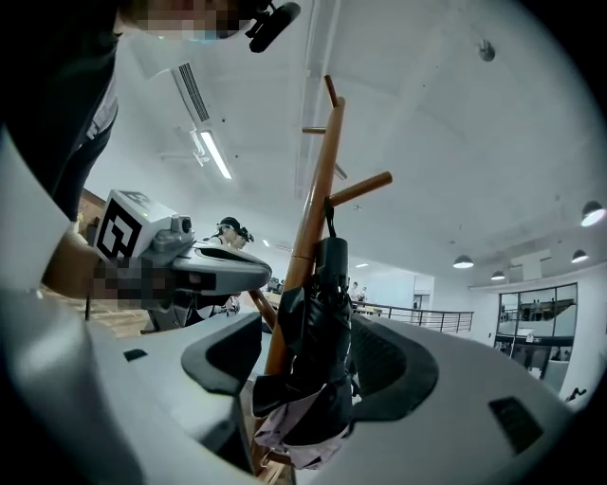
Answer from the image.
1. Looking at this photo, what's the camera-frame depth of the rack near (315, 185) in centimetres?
21
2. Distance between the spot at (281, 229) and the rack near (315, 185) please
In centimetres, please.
535
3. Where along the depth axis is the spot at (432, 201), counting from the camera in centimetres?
267
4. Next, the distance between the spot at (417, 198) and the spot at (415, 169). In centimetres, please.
88
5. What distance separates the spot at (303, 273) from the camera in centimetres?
17
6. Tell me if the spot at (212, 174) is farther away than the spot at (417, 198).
Yes
